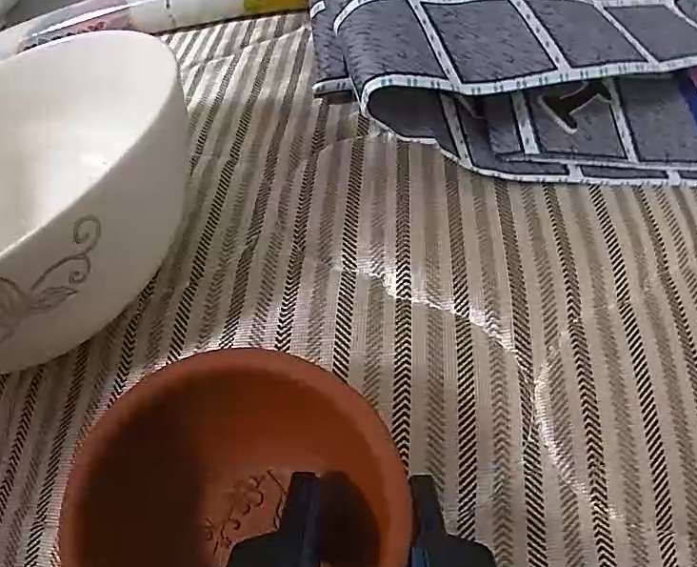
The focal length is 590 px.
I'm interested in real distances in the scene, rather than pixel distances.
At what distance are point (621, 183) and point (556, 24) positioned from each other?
6.0 centimetres

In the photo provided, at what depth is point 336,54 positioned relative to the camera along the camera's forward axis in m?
0.216

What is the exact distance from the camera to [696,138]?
0.605 ft

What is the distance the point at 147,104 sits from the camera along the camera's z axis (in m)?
0.167

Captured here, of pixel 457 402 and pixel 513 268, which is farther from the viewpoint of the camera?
pixel 513 268

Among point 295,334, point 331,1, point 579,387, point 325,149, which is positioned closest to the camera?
point 579,387

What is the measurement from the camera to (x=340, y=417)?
0.112m

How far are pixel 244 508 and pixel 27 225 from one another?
0.436 ft

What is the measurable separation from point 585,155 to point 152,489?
0.165 meters

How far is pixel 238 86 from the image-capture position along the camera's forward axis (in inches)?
9.81

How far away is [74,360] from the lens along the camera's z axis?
0.165m

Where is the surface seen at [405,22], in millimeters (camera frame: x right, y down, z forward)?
(17, -81, 169)

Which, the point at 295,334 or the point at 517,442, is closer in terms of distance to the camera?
the point at 517,442

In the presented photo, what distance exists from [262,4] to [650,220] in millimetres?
217

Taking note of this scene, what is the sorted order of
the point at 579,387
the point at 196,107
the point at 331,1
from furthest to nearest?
the point at 196,107, the point at 331,1, the point at 579,387

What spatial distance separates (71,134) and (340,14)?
0.102m

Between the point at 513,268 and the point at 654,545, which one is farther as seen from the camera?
the point at 513,268

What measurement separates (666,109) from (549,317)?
0.104 m

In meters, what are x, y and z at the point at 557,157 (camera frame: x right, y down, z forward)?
(0.069, -0.043, 0.184)

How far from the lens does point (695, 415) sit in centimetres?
13.1

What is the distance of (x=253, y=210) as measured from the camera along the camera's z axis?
0.639 ft

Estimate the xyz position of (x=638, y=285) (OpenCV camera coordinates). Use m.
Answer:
(0.085, -0.001, 0.159)

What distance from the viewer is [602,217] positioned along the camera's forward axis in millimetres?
176
